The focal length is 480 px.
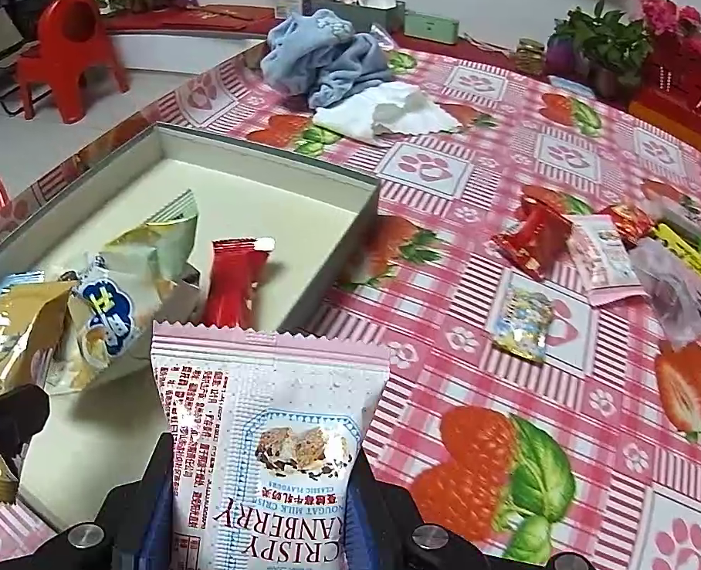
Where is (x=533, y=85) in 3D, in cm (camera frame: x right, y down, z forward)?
(25.5, -26.7, 57.2)

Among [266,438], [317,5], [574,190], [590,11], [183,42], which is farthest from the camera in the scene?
[183,42]

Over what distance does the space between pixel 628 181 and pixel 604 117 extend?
150 mm

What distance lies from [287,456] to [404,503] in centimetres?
2.7

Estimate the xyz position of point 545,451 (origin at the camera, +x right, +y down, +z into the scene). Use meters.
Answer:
(0.108, 0.085, 0.230)

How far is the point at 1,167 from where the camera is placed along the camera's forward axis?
4.714 feet

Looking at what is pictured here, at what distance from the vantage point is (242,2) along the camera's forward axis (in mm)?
1763

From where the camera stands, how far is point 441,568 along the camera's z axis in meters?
0.069

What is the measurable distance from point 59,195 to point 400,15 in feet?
4.988

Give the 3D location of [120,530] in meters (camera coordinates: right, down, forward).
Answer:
(-0.040, 0.045, 0.070)

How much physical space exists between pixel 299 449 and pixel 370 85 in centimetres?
46.1

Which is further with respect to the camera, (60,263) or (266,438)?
(60,263)

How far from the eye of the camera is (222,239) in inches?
12.74

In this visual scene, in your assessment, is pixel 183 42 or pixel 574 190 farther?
pixel 183 42

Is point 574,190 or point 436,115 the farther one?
point 436,115

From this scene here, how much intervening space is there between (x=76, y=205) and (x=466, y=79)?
0.490 m

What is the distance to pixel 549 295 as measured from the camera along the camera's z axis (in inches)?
12.27

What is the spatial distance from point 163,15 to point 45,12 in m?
0.543

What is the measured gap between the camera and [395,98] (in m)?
0.457

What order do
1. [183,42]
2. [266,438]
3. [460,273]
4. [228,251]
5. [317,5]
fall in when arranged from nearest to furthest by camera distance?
[266,438], [228,251], [460,273], [317,5], [183,42]

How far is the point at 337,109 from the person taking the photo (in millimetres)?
450

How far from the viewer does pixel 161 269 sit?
0.749ft

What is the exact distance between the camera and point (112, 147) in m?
0.367
